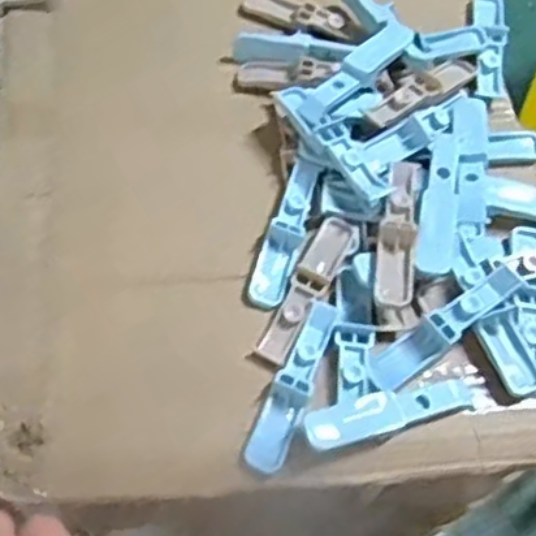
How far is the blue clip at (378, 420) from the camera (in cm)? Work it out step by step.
Opposite edges: (304, 435), (473, 390)
Actual size ~ 9.1 cm
Size in pixels = sqrt((473 - 304)**2 + (435 - 390)**2) = 175 px
Focal length ~ 800 px
Depth = focal length * actual size / size in pixels = 800 * 9.1 / 175 = 41.6 cm
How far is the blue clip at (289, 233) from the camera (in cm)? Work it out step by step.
Opposite edges: (315, 164), (257, 308)
Actual size ~ 9.3 cm
Size in pixels = sqrt((315 - 257)**2 + (308 - 164)**2) = 155 px
Depth = focal length * actual size / size in pixels = 800 * 9.3 / 155 = 48.0 cm
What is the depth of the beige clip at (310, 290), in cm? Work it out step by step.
Opposite edges: (348, 221), (259, 359)
Actual size ~ 9.5 cm
Size in pixels = sqrt((348 - 259)**2 + (359 - 221)**2) = 164 px
Depth = focal length * actual size / size in pixels = 800 * 9.5 / 164 = 46.3 cm
